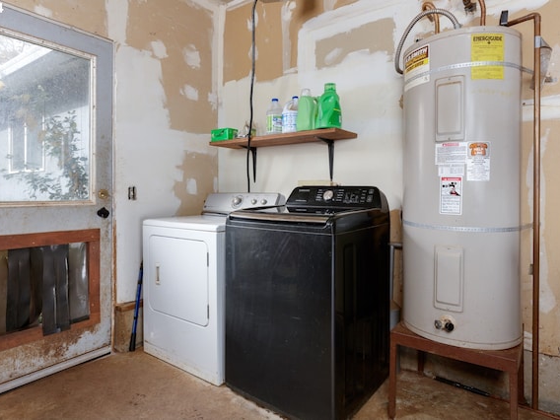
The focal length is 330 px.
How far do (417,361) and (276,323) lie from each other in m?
0.99

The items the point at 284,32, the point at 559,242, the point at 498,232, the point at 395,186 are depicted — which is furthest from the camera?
the point at 284,32

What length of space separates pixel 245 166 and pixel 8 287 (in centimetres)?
170

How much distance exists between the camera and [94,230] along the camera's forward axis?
2.09 m

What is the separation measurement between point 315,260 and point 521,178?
3.22 feet

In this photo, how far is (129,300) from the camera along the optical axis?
228 centimetres

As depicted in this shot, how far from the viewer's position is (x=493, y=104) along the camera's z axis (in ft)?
4.44

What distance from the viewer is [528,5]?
1644 millimetres

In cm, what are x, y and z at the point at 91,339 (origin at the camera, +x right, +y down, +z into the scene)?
(-120, 82, 210)

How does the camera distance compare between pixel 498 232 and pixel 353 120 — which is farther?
pixel 353 120

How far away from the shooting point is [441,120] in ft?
4.65

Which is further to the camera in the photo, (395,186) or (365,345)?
(395,186)

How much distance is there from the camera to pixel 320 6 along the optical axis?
2279mm

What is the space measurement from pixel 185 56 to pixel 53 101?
1.05 m

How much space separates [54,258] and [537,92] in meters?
2.63

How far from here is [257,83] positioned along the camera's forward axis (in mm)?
2618

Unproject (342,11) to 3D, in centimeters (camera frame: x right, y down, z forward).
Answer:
(41, -129, 218)

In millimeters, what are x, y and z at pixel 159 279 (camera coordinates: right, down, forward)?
(-770, 442, 2113)

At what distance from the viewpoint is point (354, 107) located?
2177mm

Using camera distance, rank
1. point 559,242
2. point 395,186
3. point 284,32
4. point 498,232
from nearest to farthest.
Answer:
1. point 498,232
2. point 559,242
3. point 395,186
4. point 284,32

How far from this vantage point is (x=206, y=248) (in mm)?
1839

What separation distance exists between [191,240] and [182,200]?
0.76 m

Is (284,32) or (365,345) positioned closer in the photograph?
(365,345)
